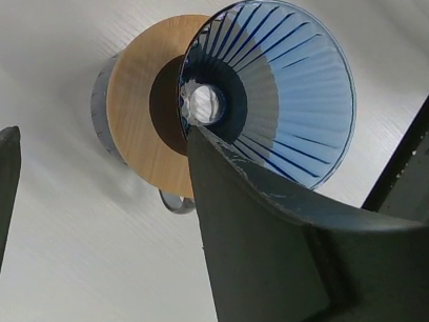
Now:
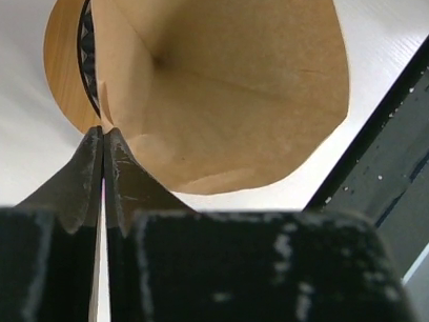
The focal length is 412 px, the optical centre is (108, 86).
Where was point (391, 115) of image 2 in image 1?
[400, 175]
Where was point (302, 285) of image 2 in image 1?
on the gripper
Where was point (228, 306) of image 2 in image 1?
on the gripper
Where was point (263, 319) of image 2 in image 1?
on the gripper
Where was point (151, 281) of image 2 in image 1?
on the gripper
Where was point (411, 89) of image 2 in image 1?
[415, 152]
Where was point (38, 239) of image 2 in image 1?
on the gripper
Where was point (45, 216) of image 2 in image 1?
on the gripper
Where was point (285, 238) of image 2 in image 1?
on the gripper
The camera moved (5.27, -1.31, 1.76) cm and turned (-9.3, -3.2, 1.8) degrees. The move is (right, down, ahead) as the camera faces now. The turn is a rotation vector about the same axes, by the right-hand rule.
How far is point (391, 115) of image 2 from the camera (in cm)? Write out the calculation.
Match in image 1: (400, 175)
Lens distortion: small
Without the rotation = (400, 175) rotated by (9.3, 3.2, -1.8) degrees = (431, 99)
Parallax in x = 431 - 391 = 40 px
Pixels from centre = 431 - 108 = 323 px
Depth = (focal length × move right - pixels from centre × move ahead) / parallax = (412 × 5.27 - 323 × 1.76) / 40 = (2171.24 - 568.48) / 40 = 1602.76 / 40 = 40.1 cm
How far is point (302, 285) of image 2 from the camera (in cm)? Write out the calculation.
Match in image 1: it moves with the camera, so can't triangulate
Depth ≈ 3.1 cm
